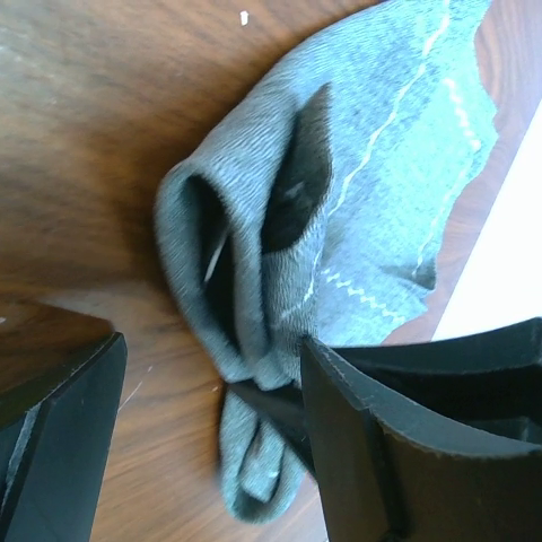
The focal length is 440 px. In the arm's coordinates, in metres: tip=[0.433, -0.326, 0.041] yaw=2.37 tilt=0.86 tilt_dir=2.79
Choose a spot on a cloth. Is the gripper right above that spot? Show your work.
Cloth: pixel (398, 78)
Where the gripper would land: (161, 316)
Gap right in the image ≈ 0.123 m
Gap up in the image ≈ 0.075 m
Image right, in the arm's axes = (cos(yaw), sin(yaw)) = (cos(2.37), sin(2.37)) = (-0.717, 0.697)
Image up, in the arm's axes = (-sin(yaw), cos(yaw)) = (-0.697, -0.717)
Move = gap right * image right + gap up * image up = 0.123 * (-0.717, 0.697) + 0.075 * (-0.697, -0.717) = (-0.140, 0.032) m
New position = tip + move = (0.433, -0.326) + (-0.140, 0.032) = (0.293, -0.294) m
Length of the move = sqrt((-0.140)^2 + 0.032^2) = 0.144 m
Lined up (within 0.02 m)? 0.144 >= 0.02, so no
